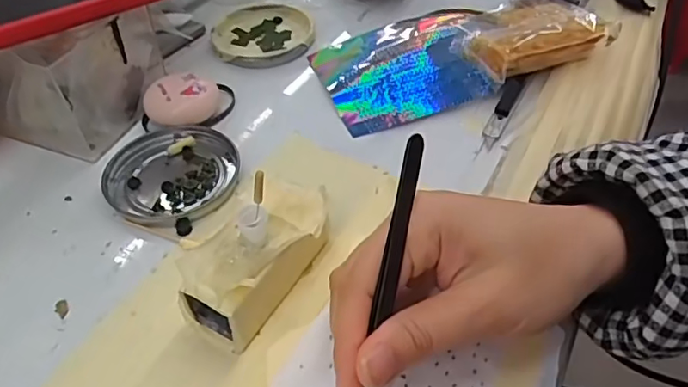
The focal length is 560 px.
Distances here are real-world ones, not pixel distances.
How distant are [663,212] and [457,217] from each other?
8.5cm

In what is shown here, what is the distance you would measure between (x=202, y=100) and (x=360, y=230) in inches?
5.68

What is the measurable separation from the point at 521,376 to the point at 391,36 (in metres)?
0.272

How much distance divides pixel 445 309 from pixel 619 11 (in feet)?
1.175

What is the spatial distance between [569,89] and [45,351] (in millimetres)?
352

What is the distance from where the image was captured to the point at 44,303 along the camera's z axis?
0.922 feet

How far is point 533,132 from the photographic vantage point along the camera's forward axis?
1.165ft

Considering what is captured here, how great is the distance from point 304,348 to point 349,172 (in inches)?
4.72

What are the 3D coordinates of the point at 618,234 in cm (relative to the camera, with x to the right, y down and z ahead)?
(11.3, 1.7, 22.9)

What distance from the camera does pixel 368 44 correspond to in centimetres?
42.4

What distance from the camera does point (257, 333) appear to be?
0.867 ft

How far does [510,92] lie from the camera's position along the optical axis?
0.378 m

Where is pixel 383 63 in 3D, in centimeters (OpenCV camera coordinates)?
(2.8, -9.4, 40.3)

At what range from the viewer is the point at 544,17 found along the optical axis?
0.392m

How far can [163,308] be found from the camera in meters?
0.275

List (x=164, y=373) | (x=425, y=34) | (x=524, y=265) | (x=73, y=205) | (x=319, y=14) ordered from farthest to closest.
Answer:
(x=319, y=14) > (x=425, y=34) > (x=73, y=205) > (x=164, y=373) > (x=524, y=265)

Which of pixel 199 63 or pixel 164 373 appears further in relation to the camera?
pixel 199 63

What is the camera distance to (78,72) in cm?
32.9

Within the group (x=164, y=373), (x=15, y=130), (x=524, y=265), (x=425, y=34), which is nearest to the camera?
(x=524, y=265)

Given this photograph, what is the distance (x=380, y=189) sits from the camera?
32.6 cm

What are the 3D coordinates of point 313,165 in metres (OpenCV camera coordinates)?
(-0.019, -0.017, 0.343)

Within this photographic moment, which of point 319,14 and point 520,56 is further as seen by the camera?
point 319,14
